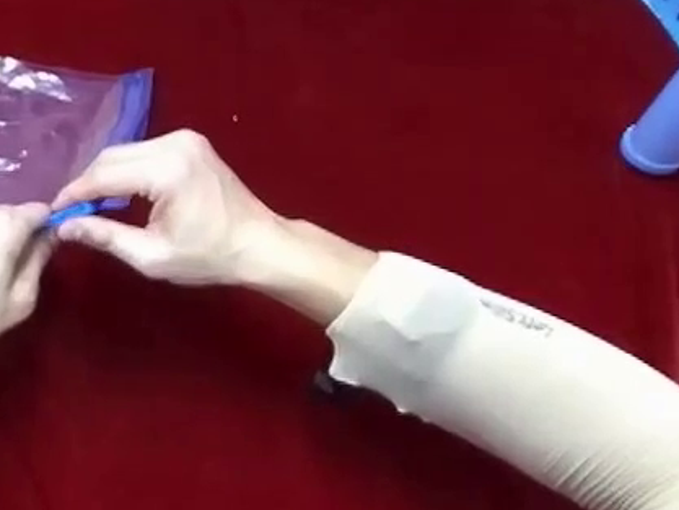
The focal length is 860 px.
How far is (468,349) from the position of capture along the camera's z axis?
514mm

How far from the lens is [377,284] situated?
0.522 m

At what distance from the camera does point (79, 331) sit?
628 millimetres

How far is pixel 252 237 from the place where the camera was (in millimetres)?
527

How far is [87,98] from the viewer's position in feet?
2.411

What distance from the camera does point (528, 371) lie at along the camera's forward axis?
506mm

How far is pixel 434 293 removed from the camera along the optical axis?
1.722 feet

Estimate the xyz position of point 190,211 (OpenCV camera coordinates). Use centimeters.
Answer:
(-8.5, -2.5, 51.2)

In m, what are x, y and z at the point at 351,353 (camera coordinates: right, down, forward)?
(0.005, 0.057, 0.539)

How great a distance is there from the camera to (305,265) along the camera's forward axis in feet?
1.729

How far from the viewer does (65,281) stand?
651mm
